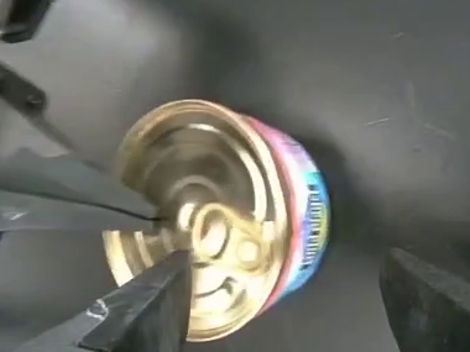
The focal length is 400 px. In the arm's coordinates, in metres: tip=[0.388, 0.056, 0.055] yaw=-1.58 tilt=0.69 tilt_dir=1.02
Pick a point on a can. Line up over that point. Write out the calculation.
Can: pixel (225, 173)
Going straight down, the gripper lands at: (373, 246)
Error right in the picture ≈ -0.036 m
Error up in the picture ≈ 0.028 m
Picture right, in the arm's axes = (cos(yaw), sin(yaw)) = (cos(-1.58), sin(-1.58)) = (-0.009, -1.000)
Picture up, in the arm's axes = (-sin(yaw), cos(yaw)) = (1.000, -0.009)
Move = error right · picture right + error up · picture up = -0.036 · (-0.009, -1.000) + 0.028 · (1.000, -0.009) = (0.028, 0.036) m
New position = tip + move = (0.388, 0.056) + (0.028, 0.036) = (0.416, 0.092) m
Length of the move = √(0.028² + 0.036²) = 0.046 m
Lined up before the move (within 0.02 m)? 0.046 ≥ 0.02, so no
